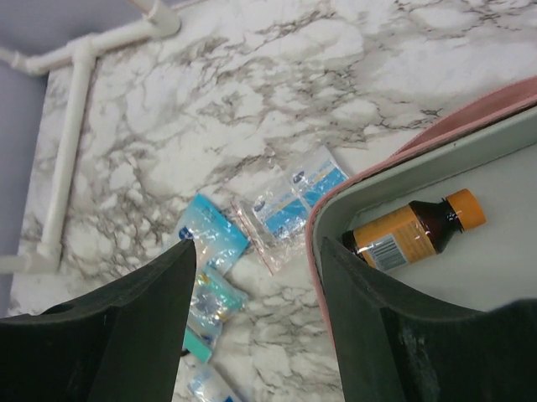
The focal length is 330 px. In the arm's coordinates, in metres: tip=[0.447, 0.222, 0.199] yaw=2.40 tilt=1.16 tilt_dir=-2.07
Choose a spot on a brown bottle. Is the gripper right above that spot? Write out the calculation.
Brown bottle: at (414, 232)
Spot straight below the gripper: (357, 261)
Offset right in the picture ~ 0.056 m
Offset up in the picture ~ 0.017 m
Picture right, in the arm's axes = (cos(yaw), sin(yaw)) = (cos(2.40), sin(2.40)) = (-0.737, 0.675)
Picture up, in the arm's axes = (-sin(yaw), cos(yaw)) = (-0.675, -0.737)
Move = offset right * picture right + offset up * picture up = 0.056 * (-0.737, 0.675) + 0.017 * (-0.675, -0.737) = (-0.053, 0.025) m
Goal = tip + move = (0.447, 0.222) + (-0.053, 0.025) = (0.394, 0.247) m
Length of the move = sqrt((-0.053)**2 + 0.025**2) = 0.059 m
Lined up (within 0.02 m)? 0.059 >= 0.02, so no
